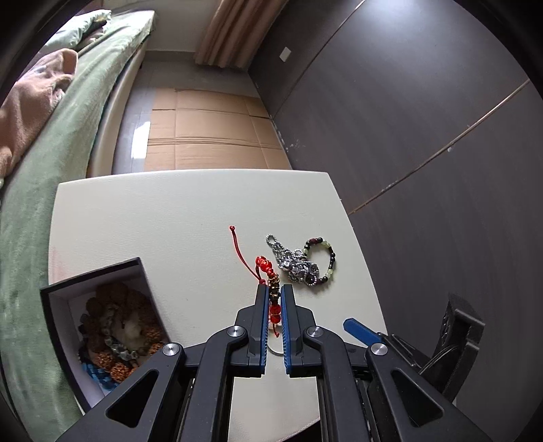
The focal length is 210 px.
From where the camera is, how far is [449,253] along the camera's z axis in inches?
16.95

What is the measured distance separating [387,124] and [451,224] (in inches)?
14.77

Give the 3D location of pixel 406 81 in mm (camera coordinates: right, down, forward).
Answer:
(427, -495, 426)

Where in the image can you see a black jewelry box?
[102, 326]

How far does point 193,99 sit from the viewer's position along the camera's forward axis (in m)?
0.91

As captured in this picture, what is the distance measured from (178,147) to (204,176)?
660mm

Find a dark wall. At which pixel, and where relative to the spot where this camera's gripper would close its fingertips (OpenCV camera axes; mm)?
(424,136), offset (445, -328, 310)

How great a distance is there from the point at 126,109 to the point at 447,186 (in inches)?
52.42

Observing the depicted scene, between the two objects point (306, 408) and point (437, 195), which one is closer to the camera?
point (306, 408)

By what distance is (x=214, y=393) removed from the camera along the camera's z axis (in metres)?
0.04

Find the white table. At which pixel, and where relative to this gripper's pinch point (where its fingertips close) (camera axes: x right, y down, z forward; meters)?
(170,218), offset (-0.115, -0.055, 0.082)

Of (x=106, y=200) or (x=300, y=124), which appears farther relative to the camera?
(x=300, y=124)

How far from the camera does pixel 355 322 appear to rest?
0.722ft

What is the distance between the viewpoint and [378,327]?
0.916 feet

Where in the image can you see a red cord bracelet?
(273, 289)

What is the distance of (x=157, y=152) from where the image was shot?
27.72 inches

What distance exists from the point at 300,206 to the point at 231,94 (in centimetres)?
116.0

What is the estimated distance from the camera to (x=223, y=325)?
196mm

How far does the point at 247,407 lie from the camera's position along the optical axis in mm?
165

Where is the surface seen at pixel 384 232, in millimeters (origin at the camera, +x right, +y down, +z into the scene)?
(366, -15, 623)

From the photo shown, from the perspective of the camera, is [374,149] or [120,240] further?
[374,149]
